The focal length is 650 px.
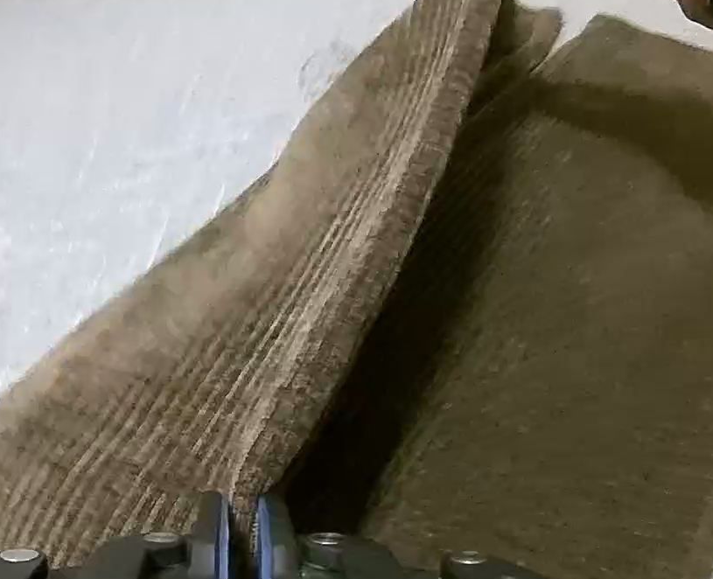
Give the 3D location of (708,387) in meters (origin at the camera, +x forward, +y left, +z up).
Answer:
(0.267, -0.165, -0.041)

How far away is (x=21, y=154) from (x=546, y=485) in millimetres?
496

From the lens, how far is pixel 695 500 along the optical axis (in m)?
0.227

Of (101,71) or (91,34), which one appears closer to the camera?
(101,71)

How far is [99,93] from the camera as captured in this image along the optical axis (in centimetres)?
58.9

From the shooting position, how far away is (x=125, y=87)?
59.1cm

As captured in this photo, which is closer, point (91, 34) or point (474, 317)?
point (474, 317)

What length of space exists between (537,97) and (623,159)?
0.090 metres

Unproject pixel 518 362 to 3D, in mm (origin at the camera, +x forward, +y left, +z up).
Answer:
(279, -72, -31)

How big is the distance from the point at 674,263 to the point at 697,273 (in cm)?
1.4

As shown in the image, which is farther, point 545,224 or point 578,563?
point 545,224

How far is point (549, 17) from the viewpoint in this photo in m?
0.633

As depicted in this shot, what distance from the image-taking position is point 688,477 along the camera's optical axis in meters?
0.235

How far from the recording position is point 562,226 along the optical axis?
346 mm

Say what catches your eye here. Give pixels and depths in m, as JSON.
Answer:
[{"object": "grey mattress", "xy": [2, 205], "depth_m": 0.445}]

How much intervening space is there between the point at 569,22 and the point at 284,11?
326 millimetres

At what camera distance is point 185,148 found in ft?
1.567

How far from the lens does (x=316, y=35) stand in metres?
0.646
